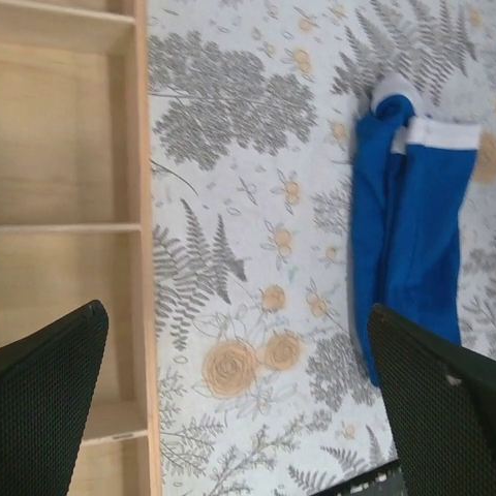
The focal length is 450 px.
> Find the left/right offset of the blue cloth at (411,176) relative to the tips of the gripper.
12.2 centimeters to the right.
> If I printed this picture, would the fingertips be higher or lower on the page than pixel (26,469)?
Higher.
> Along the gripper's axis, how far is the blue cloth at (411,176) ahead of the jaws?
Approx. 16.7 centimeters.
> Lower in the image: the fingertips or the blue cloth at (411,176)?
The fingertips.
